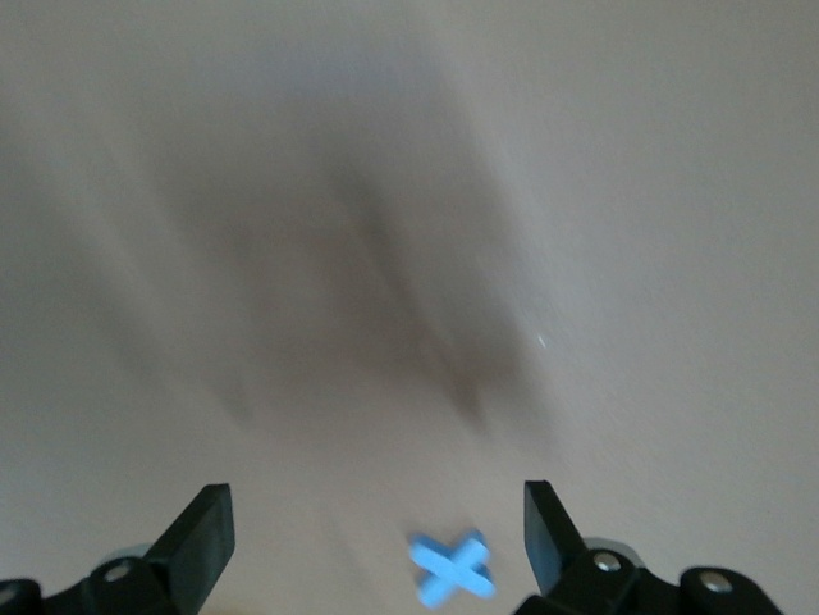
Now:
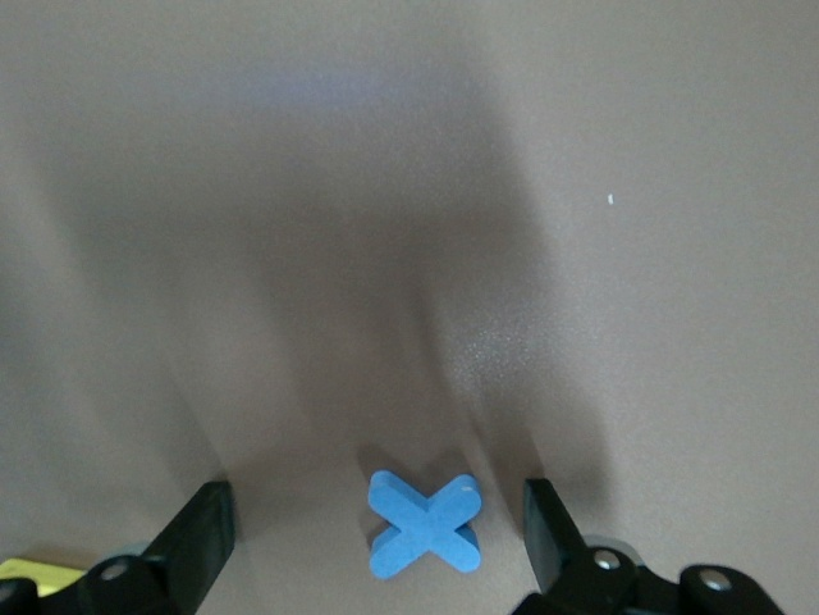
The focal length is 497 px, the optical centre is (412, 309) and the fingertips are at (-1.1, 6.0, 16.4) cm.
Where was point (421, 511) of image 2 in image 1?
[448, 561]
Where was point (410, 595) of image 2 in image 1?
out of view
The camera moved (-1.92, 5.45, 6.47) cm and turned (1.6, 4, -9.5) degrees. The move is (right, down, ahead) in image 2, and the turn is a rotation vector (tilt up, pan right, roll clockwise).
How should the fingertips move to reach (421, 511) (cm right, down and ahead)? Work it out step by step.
In image 1: (448, 561)
Lens distortion: small
With the camera's turn undone = (448, 561) rotated by (-1.6, -4, 9.5) degrees = (370, 578)
Parallax in y = 578 - 511 = 67 px
Pixels from centre = 578 - 309 = 269 px
Depth = (focal length × move down - pixels from centre × move ahead) / parallax = (497 × 5.45 - 269 × 6.47) / 67 = (2708.65 - 1740.43) / 67 = 968.22 / 67 = 14.5 cm
Right of the camera = (x - centre x) × depth / focal length = (421 - 412) × 14.5 / 497 = 0.3 cm
Down from the camera = (y - centre y) × depth / focal length = (511 - 309) × 14.5 / 497 = 5.9 cm
From the fingertips = (right, down, depth) - fingertips = (0.3, 5.9, 14.5) - (-1.1, 6.0, 16.4) = (1.4, -0.1, -1.9) cm
Would the fingertips close on that exact spot? yes
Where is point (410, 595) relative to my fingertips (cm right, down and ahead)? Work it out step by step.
In image 1: out of view, so can't triangulate
Depth by eye ≈ 14.4 cm
Right of the camera = (x - centre x) × depth / focal length = (410 - 412) × 14.4 / 497 = -0.1 cm
Down from the camera = (y - centre y) × depth / focal length = (595 - 309) × 14.4 / 497 = 8.3 cm
From the fingertips = (right, down, depth) - fingertips = (-0.1, 8.3, 14.4) - (-1.1, 6.0, 16.4) = (1.0, 2.3, -2.0) cm
Would the fingertips close on that exact spot? no
